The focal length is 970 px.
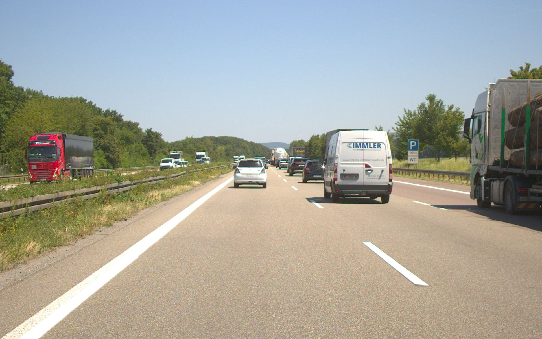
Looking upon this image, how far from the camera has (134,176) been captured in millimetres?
33591

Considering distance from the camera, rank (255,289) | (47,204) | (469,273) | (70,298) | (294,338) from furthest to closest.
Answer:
(47,204) → (469,273) → (255,289) → (70,298) → (294,338)

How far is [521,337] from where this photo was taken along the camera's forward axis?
27.5 feet

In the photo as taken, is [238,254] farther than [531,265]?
Yes

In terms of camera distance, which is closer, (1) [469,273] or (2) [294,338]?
(2) [294,338]

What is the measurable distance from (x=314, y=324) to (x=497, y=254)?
7652 millimetres

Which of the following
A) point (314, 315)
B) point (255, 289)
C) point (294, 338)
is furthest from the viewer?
point (255, 289)

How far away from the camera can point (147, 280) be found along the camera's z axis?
1200cm

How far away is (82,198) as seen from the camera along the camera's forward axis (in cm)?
2320

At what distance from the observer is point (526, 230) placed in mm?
21358

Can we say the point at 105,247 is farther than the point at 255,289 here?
Yes

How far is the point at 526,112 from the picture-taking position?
28003mm

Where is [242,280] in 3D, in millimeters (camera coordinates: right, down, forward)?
(-334, 1435, 12161)

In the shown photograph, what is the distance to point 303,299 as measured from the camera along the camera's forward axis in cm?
1047

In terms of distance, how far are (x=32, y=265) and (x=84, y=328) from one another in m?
5.56

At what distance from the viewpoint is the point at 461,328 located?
8.79m

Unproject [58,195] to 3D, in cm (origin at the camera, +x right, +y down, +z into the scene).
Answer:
(-451, 63, 2069)

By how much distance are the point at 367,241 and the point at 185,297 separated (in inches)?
301

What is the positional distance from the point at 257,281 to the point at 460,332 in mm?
3989

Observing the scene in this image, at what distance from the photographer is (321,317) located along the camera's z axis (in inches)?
368

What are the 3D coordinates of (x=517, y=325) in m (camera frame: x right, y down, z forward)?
(2.32, 1.48, 9.06)

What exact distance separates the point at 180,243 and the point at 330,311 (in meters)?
7.94

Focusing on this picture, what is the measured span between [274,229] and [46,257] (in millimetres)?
6774
